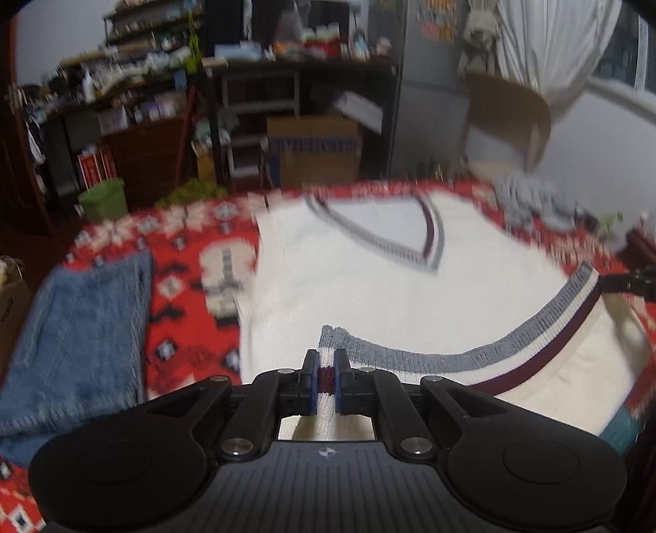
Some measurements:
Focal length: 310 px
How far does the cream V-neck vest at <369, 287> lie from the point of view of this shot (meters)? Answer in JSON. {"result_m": 0.314}
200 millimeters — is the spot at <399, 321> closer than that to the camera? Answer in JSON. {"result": false}
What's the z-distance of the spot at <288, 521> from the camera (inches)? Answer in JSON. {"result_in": 1.6}
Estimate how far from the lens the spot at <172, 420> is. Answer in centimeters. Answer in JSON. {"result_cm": 6.5}
